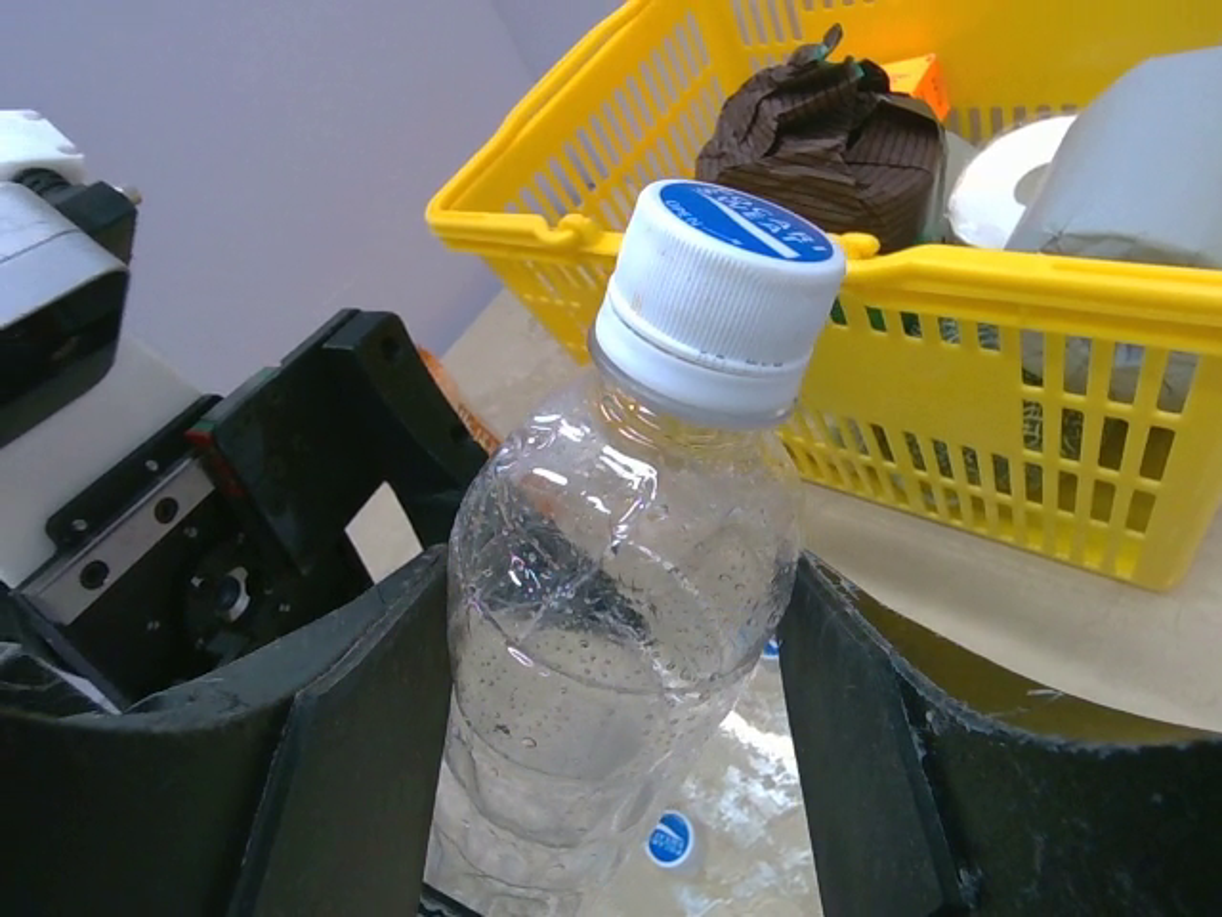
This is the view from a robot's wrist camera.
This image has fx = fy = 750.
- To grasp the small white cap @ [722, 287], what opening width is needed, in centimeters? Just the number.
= 3.0
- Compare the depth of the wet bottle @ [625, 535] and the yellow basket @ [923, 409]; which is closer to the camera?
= wet bottle
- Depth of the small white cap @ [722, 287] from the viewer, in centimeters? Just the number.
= 9.6
